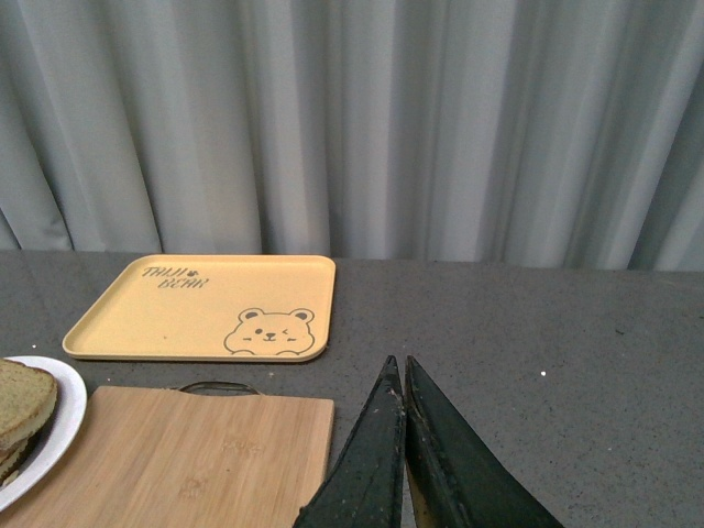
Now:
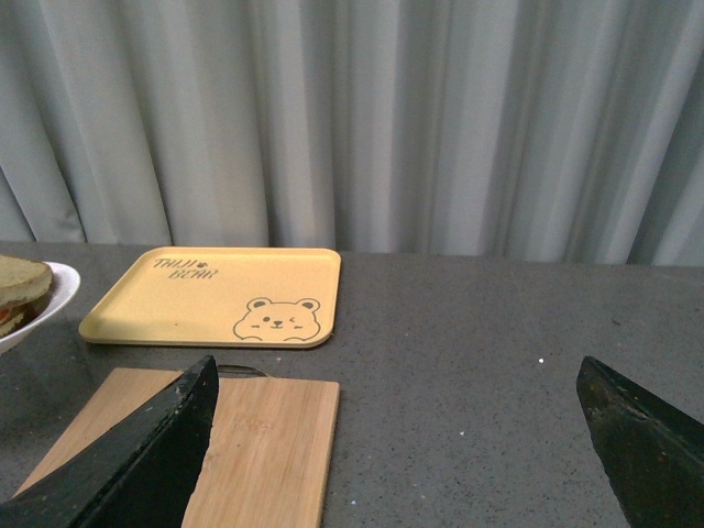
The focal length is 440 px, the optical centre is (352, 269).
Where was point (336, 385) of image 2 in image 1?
[330, 403]
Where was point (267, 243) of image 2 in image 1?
[260, 250]
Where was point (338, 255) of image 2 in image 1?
[332, 262]
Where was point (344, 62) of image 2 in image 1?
[338, 63]
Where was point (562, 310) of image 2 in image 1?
[564, 319]
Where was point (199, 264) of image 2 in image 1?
[189, 273]
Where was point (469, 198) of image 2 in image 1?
[467, 203]
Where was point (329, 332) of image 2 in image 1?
[324, 345]
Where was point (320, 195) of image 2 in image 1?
[314, 200]
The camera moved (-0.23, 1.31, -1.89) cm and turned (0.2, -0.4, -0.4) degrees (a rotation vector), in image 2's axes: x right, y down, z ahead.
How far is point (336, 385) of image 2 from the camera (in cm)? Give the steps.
Same point in image 1: (330, 403)
Lens distortion: small
With the camera's turn undone = (330, 403) rotated by (-0.2, 0.4, 0.4) degrees = (332, 404)
Disparity in y = 404 - 385 = 19 px
Pixels from centre = 404 - 269 = 135 px
Depth = (focal length * move down - pixels from centre * move ahead) / disparity = (440 * 1.31 - 135 * (-1.89)) / 19 = (576.4 - (-255.15)) / 19 = 831.55 / 19 = 43.8 cm
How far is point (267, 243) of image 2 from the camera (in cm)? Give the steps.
Same point in image 1: (260, 250)
Lens distortion: small
With the camera's turn undone = (260, 250) rotated by (-0.2, 0.4, 0.4) degrees = (263, 251)
Disparity in y = 251 - 243 = 8 px, too small to triangulate
Estimated depth ~ 74.5 cm
